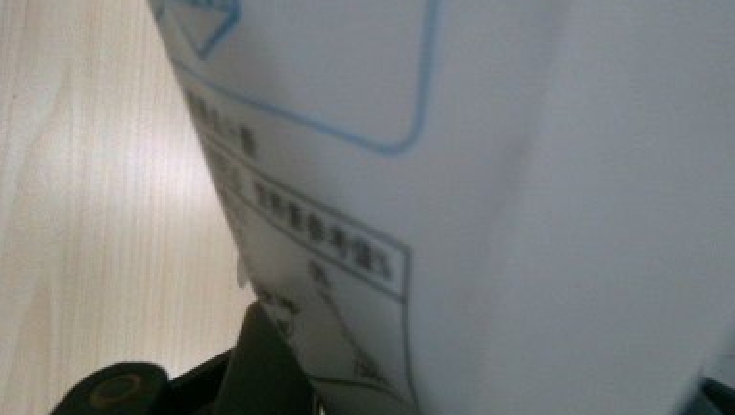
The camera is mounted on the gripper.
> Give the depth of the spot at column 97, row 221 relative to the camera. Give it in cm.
19.3 cm
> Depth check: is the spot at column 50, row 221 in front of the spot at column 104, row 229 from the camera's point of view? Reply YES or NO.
YES
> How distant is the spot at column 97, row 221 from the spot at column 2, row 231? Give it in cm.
5.0 cm
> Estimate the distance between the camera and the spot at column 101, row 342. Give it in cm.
20.2 cm
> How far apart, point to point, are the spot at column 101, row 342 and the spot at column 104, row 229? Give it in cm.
5.6 cm
